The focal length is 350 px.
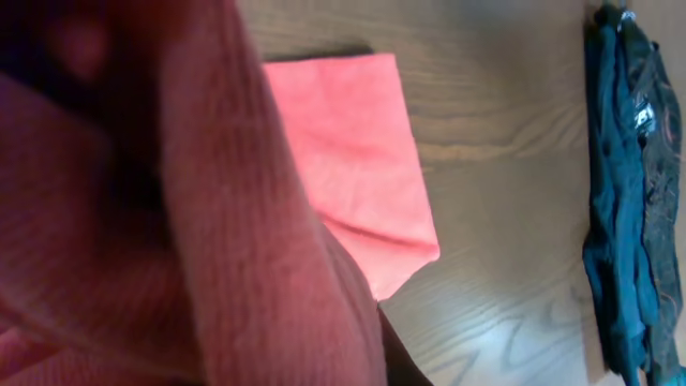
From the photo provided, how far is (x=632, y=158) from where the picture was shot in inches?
19.87

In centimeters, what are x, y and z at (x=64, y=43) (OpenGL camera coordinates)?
(-10.9, 5.8, -13.3)

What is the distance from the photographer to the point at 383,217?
242 millimetres

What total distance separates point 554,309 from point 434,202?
254 millimetres

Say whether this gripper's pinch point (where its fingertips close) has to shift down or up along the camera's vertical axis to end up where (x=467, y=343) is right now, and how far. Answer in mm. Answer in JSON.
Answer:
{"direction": "down", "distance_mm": 108}

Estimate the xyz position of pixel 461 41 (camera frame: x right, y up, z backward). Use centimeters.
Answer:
(11.6, 15.2, -34.6)

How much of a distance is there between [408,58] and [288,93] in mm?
132

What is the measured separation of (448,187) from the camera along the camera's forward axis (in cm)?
32.3

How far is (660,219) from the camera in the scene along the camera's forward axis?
1.881 feet

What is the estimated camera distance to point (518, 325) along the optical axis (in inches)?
14.91

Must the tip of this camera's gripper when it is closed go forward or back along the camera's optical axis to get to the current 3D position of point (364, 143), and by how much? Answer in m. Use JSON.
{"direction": "forward", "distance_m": 0.148}

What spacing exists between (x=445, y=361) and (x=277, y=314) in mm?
296

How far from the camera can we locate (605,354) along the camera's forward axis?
1.667 ft

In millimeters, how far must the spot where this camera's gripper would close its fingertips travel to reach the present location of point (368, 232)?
139

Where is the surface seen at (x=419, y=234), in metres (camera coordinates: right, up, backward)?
(0.055, -0.030, -0.258)

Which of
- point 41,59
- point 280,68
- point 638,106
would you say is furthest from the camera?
point 638,106

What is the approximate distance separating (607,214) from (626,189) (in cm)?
4.7

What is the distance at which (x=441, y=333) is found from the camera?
30.7 cm

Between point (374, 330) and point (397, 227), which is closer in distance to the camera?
point (374, 330)

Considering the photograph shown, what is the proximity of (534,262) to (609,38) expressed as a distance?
14.05 inches

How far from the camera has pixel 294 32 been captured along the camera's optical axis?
9.34 inches

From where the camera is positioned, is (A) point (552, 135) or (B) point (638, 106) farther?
(B) point (638, 106)

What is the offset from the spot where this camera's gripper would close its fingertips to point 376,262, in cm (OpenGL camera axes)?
(2.1, -1.1, -13.4)

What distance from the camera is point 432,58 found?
0.320 meters

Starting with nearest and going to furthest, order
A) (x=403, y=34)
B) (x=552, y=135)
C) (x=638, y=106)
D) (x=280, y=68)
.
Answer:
(x=280, y=68), (x=403, y=34), (x=552, y=135), (x=638, y=106)

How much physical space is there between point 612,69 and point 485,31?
27.6 centimetres

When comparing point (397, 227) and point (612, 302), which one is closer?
point (397, 227)
